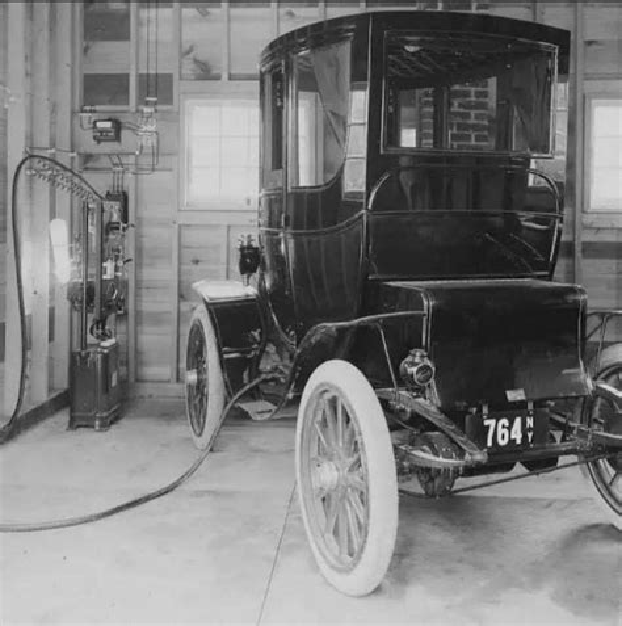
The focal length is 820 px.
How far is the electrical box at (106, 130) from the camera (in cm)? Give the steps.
Edge pixels: (92, 130), (121, 130)
Real size ≈ 20.0 cm
Size in the image = 121 − 92 = 29 px
Distance from the camera = focal length × real size / size in the image = 820 × 20.0 / 29 = 565.5 cm
